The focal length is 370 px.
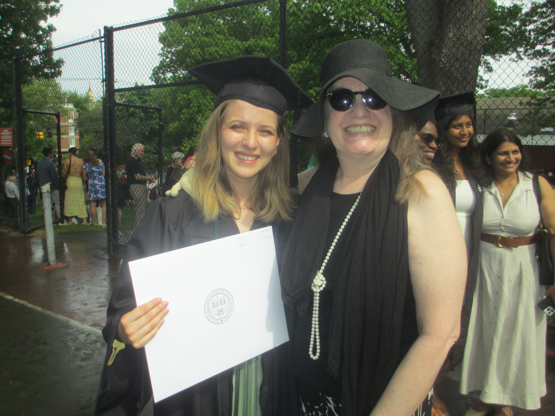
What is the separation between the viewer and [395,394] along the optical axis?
1.23 metres

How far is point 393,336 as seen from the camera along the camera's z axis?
49.9 inches

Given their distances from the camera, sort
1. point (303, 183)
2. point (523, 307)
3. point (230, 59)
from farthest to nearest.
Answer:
point (523, 307) → point (303, 183) → point (230, 59)

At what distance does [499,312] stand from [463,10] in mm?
3270

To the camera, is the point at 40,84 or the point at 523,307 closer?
the point at 523,307

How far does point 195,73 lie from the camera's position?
1801 millimetres

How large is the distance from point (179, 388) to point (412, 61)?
52.8ft

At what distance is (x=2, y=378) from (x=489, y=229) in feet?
12.9

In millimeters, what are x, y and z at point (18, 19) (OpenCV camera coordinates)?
(-7683, -5573, 10875)

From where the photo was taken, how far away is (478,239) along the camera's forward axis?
2.62 m

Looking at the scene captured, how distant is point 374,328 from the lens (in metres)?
1.29

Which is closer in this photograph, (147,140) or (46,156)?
(147,140)

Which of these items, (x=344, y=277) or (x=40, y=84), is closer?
(x=344, y=277)

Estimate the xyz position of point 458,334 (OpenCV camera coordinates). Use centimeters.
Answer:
(64, 45, 130)

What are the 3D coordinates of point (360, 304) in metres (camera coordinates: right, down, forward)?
(0.29, 0.34, 1.30)

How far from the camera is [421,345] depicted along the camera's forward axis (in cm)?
123

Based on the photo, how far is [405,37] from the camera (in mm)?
15562

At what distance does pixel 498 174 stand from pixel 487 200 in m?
0.23

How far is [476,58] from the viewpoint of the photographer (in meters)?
4.04

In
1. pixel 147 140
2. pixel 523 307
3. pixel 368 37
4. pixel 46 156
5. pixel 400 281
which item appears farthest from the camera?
pixel 368 37

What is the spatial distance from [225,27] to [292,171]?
28.7ft

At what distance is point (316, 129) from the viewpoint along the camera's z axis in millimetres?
1680

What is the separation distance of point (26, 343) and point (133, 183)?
3.50m
